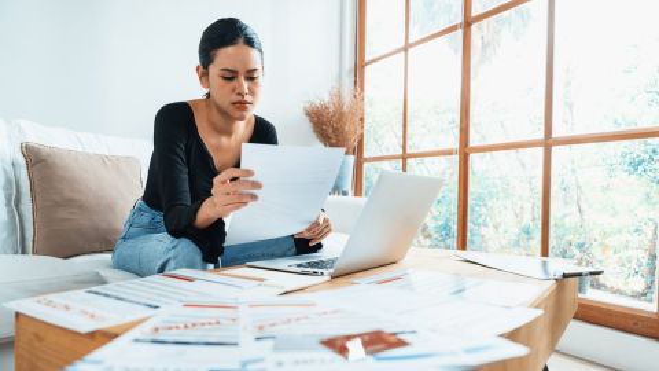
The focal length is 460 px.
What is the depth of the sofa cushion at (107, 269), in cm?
127.5
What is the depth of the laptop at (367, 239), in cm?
91.1
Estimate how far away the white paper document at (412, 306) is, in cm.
58.9
